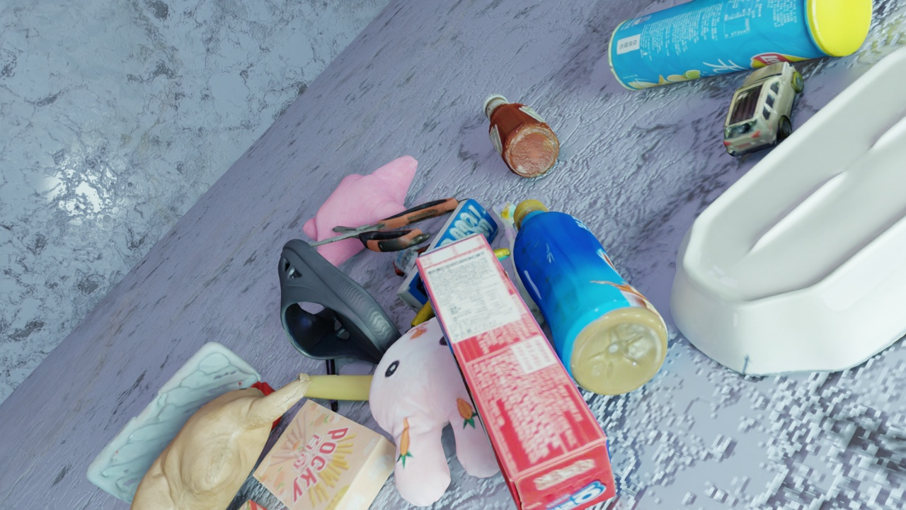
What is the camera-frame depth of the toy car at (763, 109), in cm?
48.1
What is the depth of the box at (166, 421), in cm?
69.0
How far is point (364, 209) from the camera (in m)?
0.847
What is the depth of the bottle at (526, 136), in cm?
74.6
